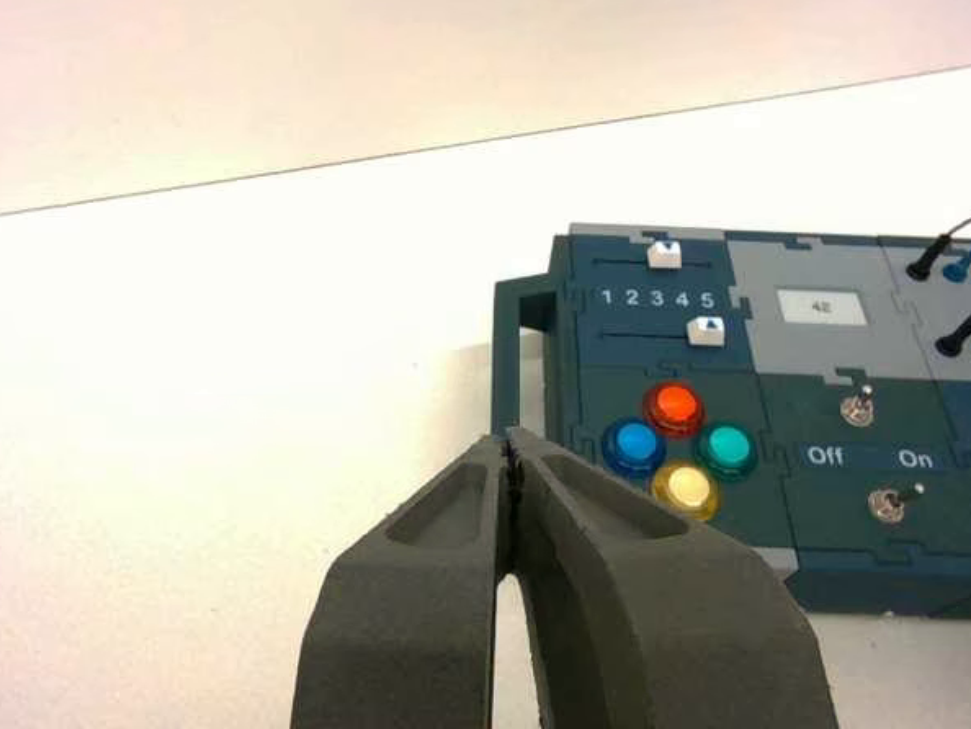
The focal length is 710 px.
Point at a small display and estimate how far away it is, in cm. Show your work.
Position in the image: (827, 308)
Edges: (779, 305), (861, 309)
Size in pixels = sqrt((861 - 779)^2 + (309 - 305)^2) = 82 px
Real size: about 4.9 cm
Depth = focal length * real size / size in pixels = 710 * 4.9 / 82 = 42.4 cm
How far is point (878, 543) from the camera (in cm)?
33.9
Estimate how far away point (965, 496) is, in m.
0.352
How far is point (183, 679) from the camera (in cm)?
38.0
